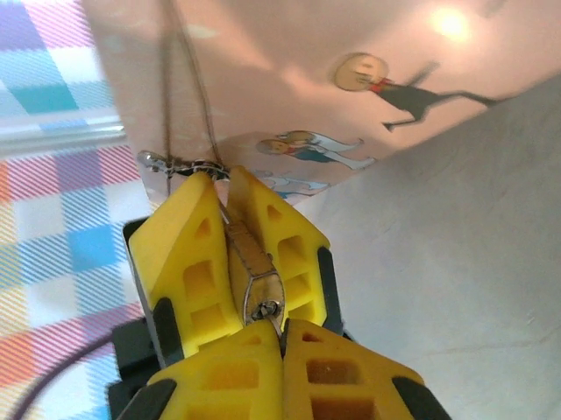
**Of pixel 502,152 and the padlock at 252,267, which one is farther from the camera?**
Pixel 502,152.

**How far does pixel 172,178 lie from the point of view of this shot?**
Approximately 161 mm.

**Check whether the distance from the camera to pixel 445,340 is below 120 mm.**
Nope.

